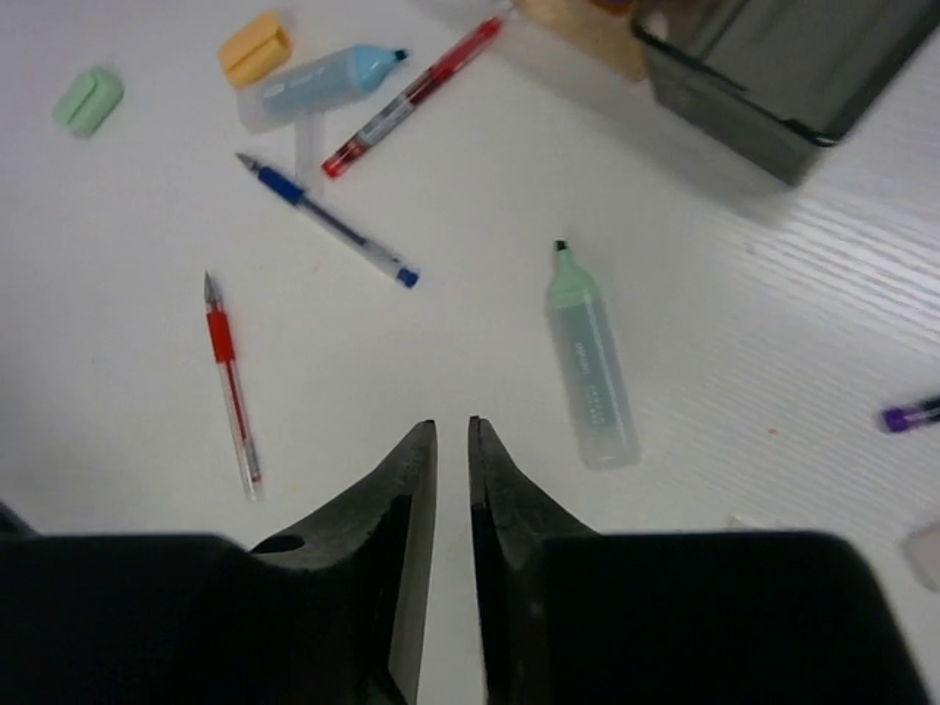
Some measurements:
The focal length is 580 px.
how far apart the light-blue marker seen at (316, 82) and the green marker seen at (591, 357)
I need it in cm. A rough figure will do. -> approx. 20 centimetres
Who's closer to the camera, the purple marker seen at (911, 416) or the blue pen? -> the purple marker
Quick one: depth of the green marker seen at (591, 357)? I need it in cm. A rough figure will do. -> approx. 25 centimetres
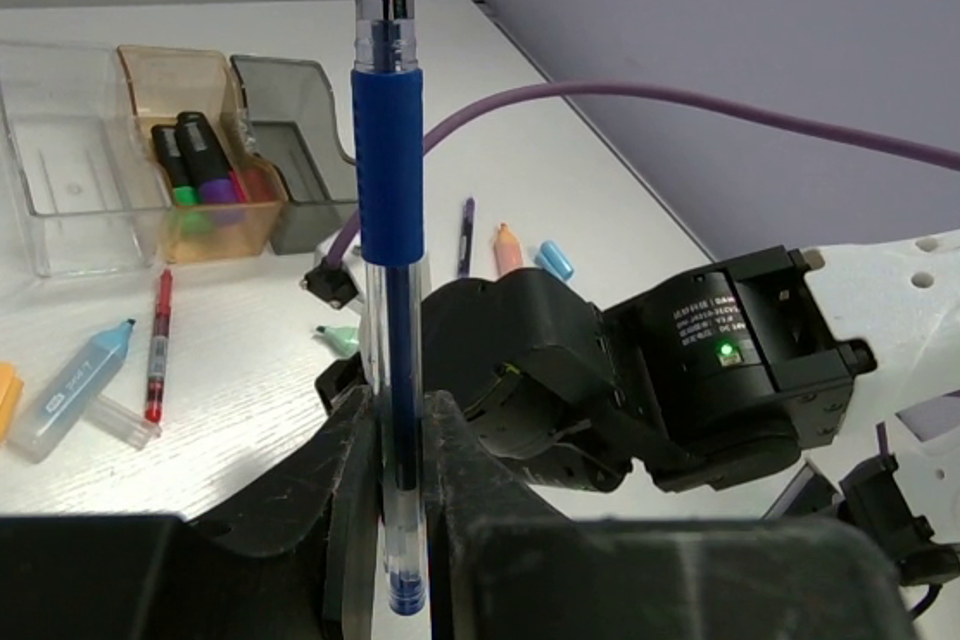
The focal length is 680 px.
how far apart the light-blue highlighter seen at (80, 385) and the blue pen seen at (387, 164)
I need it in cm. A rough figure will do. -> approx. 36 centimetres
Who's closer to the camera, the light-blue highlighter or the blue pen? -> the blue pen
